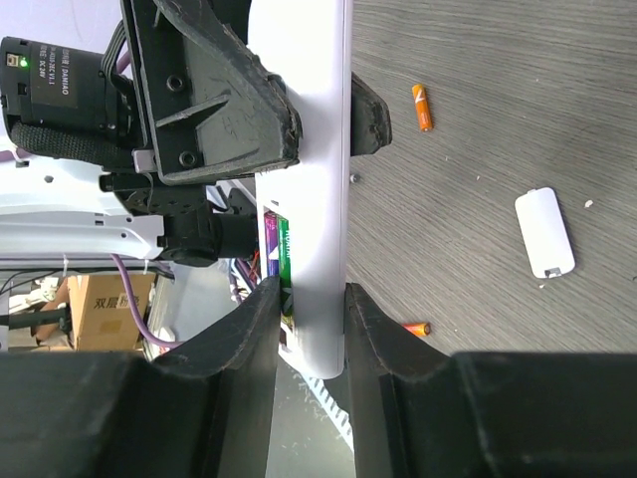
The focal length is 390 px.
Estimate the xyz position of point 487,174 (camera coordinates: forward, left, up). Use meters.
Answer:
(0.301, -0.130, 0.050)

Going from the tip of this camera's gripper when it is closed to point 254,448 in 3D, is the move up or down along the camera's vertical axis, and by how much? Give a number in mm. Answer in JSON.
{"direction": "down", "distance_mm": 29}

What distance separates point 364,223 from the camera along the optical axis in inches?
15.84

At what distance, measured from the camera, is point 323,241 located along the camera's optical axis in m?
0.126

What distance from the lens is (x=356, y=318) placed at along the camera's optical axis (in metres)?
0.103

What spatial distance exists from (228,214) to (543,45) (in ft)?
1.297

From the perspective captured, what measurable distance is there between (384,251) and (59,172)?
0.277m

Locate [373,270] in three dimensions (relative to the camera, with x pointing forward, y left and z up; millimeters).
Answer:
(391, -54, -32)

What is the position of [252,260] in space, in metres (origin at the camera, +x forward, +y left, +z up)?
(0.552, 0.096, -0.031)

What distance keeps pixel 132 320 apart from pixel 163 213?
2.471 ft

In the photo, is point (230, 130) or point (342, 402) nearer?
point (230, 130)

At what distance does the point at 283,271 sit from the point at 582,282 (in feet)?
0.701

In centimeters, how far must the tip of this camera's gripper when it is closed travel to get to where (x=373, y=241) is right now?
24.9

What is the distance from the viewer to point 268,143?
105 mm

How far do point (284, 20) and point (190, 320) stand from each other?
0.728m

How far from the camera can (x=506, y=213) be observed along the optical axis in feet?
0.946

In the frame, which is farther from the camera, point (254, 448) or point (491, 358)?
point (254, 448)

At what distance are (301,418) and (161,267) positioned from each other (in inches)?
20.07

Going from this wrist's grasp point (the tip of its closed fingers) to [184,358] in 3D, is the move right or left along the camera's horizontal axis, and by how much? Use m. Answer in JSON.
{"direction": "left", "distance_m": 0.022}

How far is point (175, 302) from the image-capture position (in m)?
0.827

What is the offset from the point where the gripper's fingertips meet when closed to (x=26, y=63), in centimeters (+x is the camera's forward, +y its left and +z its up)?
(4.4, 14.4, 10.6)

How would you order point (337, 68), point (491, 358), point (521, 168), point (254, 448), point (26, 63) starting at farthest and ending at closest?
1. point (521, 168)
2. point (26, 63)
3. point (337, 68)
4. point (254, 448)
5. point (491, 358)

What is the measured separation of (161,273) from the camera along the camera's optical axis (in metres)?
0.835

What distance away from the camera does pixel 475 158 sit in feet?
1.012

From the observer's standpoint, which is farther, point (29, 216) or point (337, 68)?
point (29, 216)

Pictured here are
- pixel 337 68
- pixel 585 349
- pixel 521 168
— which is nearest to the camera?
pixel 337 68

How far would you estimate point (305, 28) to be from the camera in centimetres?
10.6
